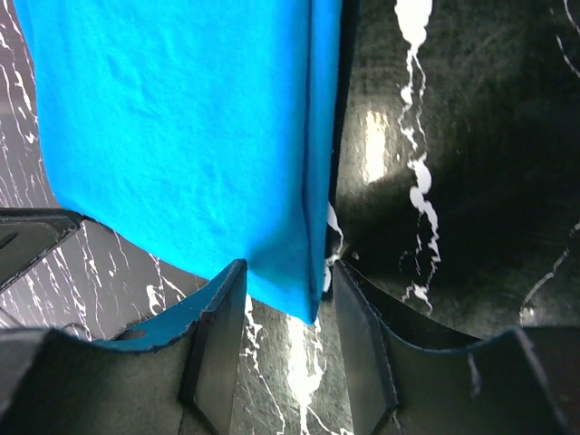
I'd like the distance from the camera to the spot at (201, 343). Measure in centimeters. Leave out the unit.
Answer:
7.8
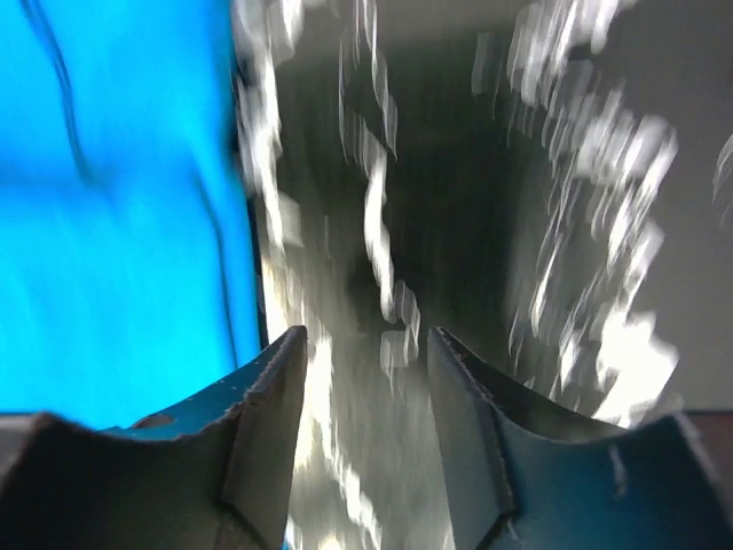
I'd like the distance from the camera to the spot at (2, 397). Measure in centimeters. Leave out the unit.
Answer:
19.8
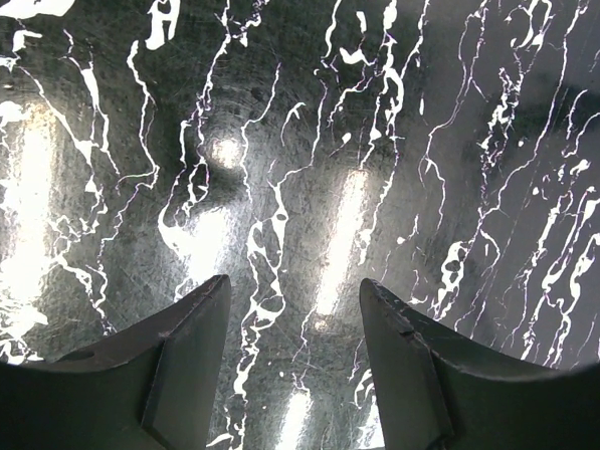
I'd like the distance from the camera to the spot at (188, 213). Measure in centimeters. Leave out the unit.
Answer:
22.9
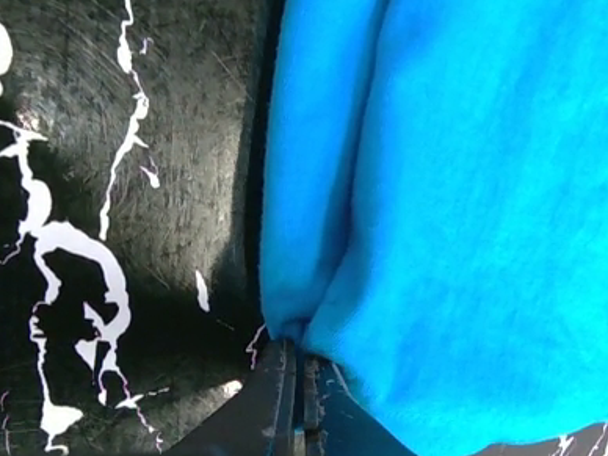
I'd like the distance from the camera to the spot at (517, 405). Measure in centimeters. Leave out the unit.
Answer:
19.8
